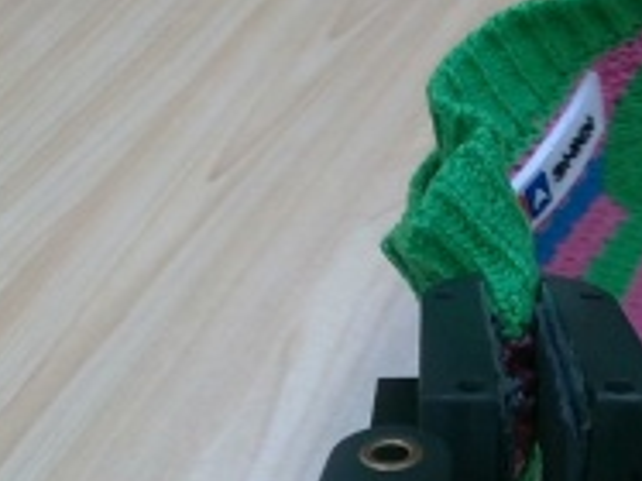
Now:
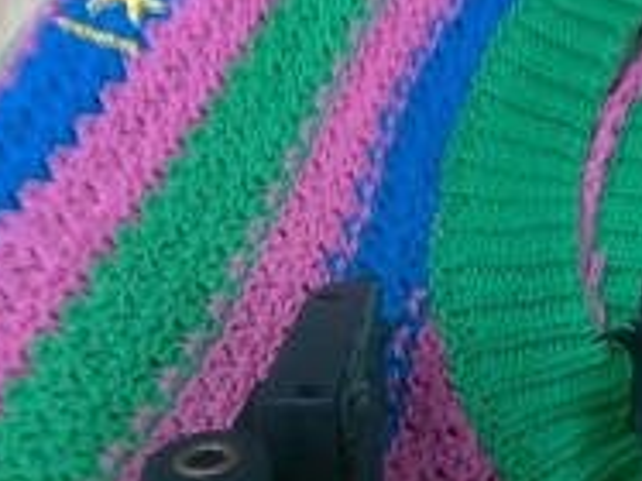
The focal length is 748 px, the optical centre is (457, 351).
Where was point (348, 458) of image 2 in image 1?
on the gripper
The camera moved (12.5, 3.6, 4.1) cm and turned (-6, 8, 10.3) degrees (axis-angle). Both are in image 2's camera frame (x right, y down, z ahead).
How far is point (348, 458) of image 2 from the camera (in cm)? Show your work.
Match in image 1: it moves with the camera, so can't triangulate
Depth by eye ≈ 7.6 cm
